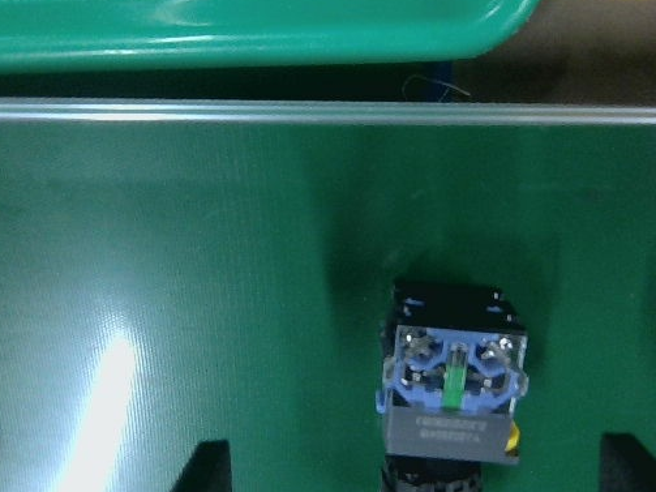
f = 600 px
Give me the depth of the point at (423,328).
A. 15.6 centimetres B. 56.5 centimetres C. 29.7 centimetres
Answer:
A. 15.6 centimetres
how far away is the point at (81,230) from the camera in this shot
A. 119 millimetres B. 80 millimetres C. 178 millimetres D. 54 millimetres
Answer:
C. 178 millimetres
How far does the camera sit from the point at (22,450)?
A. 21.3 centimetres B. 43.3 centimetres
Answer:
A. 21.3 centimetres
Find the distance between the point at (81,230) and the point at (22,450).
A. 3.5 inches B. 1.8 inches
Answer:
A. 3.5 inches
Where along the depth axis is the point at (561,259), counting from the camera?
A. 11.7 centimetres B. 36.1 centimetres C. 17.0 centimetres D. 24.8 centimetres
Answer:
C. 17.0 centimetres
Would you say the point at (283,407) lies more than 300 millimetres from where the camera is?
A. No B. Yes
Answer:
A. No
